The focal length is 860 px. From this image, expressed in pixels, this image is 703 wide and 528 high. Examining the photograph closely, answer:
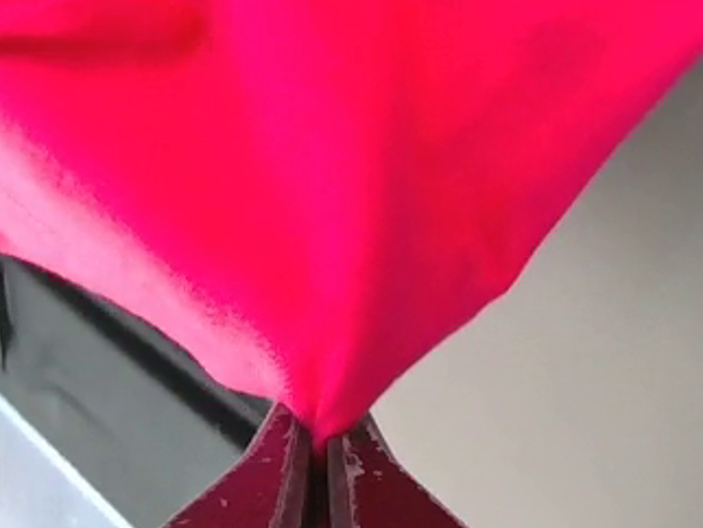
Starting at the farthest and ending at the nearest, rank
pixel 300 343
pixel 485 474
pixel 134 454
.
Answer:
pixel 134 454, pixel 485 474, pixel 300 343

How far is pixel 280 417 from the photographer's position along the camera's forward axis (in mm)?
123

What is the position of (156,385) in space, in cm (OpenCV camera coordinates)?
(-8.9, 5.5, 38.7)

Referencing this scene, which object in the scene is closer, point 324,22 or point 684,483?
point 324,22

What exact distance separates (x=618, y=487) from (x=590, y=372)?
3.5 centimetres

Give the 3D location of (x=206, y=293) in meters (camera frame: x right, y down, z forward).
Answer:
(-0.022, 0.005, 0.130)

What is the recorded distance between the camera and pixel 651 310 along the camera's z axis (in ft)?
0.676

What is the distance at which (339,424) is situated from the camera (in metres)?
0.120

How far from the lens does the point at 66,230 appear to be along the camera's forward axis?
15.4cm

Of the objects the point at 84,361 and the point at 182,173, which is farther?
the point at 84,361

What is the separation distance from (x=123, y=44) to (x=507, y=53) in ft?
0.255

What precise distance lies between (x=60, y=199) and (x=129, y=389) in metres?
0.271

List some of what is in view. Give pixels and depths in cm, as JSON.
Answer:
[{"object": "cloth", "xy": [367, 44], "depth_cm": 16.3}]

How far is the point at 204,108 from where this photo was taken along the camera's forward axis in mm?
155

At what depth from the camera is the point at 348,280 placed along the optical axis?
0.422 ft

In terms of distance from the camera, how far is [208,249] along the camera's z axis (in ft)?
0.438

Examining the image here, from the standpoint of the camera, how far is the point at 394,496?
0.094 meters

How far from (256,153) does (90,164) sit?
28 mm
